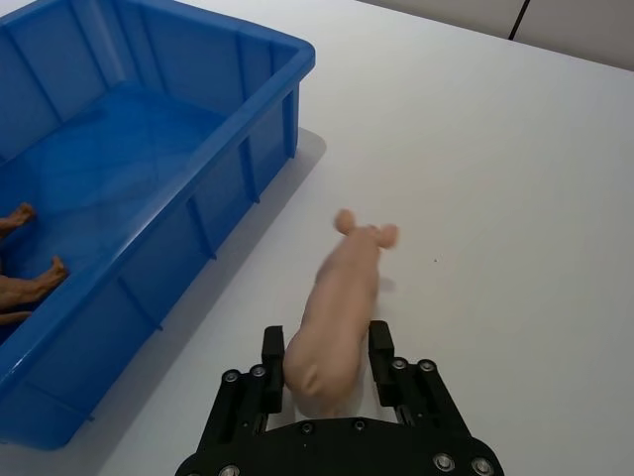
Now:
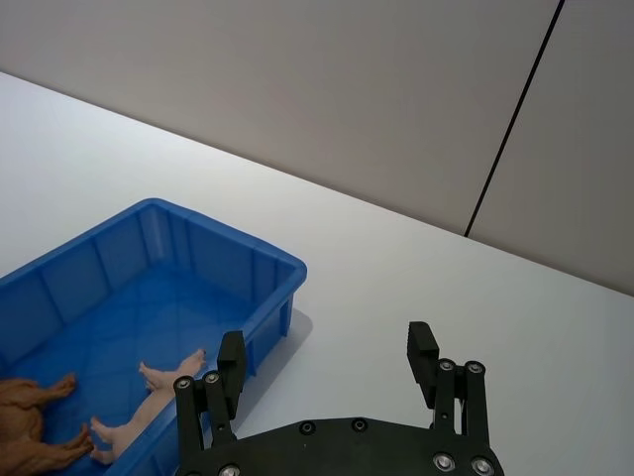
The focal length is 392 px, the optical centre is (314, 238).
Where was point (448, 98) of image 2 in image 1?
out of view
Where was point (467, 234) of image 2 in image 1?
[512, 36]
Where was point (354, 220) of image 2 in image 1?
[367, 28]
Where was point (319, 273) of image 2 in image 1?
[328, 88]
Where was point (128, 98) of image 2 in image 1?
out of view
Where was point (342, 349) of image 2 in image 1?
[365, 170]
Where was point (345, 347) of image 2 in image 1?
[368, 168]
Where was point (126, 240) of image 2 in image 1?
[62, 44]
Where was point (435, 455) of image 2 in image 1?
on the gripper
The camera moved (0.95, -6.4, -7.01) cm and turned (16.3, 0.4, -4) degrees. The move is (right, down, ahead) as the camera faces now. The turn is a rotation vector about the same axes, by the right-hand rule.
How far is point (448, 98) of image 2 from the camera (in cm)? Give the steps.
In image 1: out of view, so can't triangulate
Depth by eye ≈ 42.9 cm
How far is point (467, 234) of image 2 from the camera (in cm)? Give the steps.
In image 1: (512, 36)
Lens distortion: small
Corrected for the turn = (512, 36) rotated by (-16.3, -0.4, 4) degrees = (500, 175)
Disparity in y = 175 − 234 = -59 px
Pixels from centre = 175 − 238 = -63 px
Depth = (focal length × move down − pixels from centre × move ahead) ÷ disparity = (392 × (-6.4) − (-63) × (-7.01)) ÷ (-59) = (-2508.8 − 441.63) ÷ (-59) = -2950.43 ÷ (-59) = 50.0 cm
